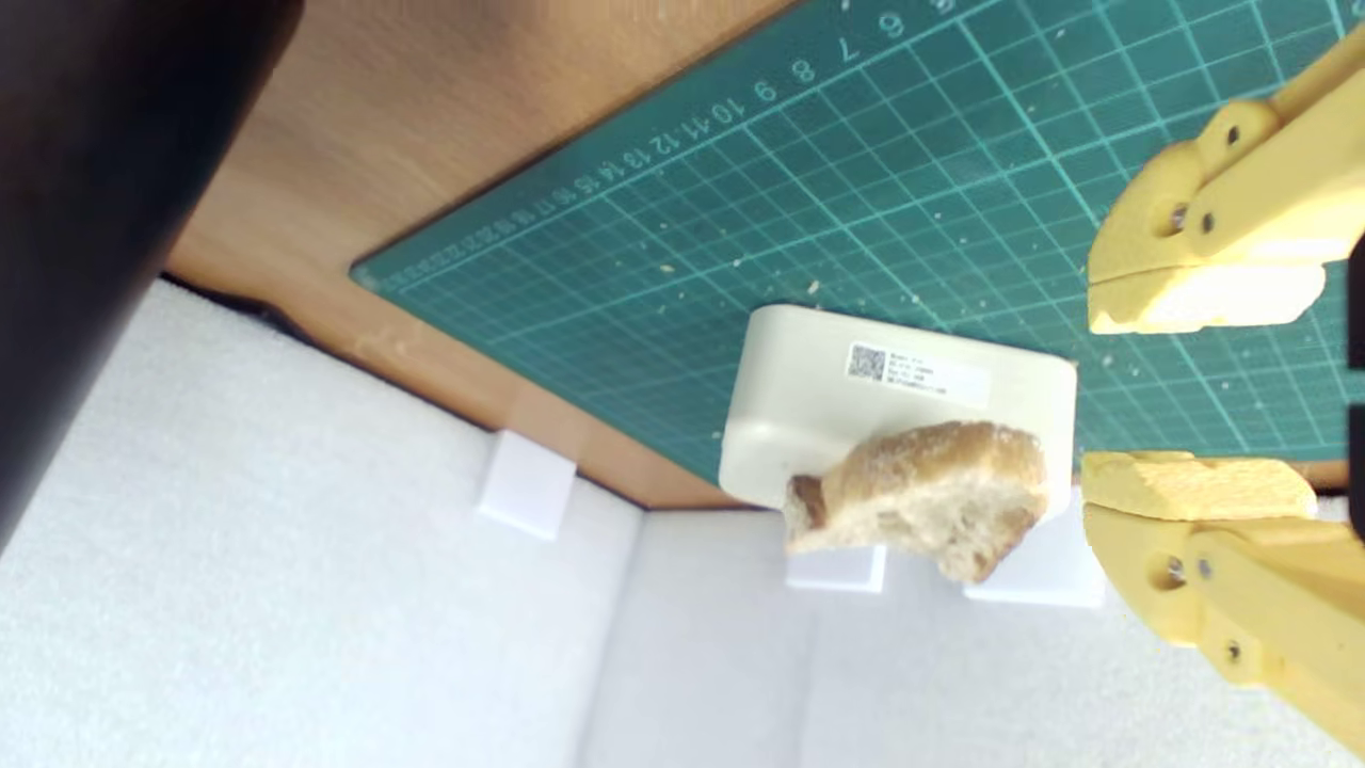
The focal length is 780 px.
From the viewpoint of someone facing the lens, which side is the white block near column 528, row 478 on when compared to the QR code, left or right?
Right.
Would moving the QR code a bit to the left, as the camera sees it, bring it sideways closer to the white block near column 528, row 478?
Yes.
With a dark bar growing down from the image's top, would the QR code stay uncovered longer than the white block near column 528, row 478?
No.
